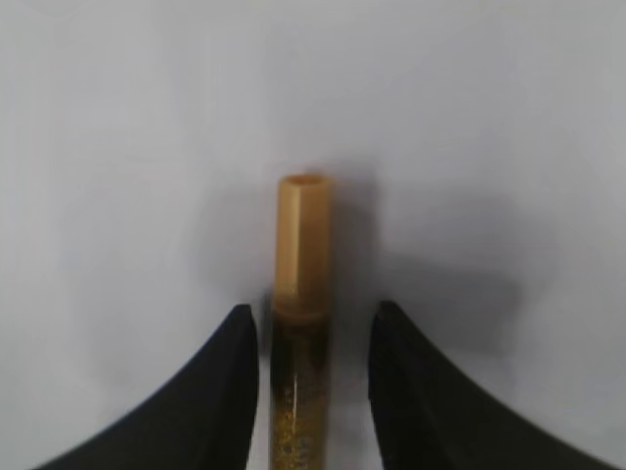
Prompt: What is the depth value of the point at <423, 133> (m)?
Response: Roughly 0.105 metres

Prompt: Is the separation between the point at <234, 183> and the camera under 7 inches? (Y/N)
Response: Y

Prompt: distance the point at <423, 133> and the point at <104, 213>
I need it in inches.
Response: Roughly 3.1 inches

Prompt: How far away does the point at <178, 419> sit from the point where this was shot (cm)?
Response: Roughly 7.2 centimetres

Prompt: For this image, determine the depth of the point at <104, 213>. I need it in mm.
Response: Roughly 121 millimetres

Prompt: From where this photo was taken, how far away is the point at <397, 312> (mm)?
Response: Roughly 111 millimetres

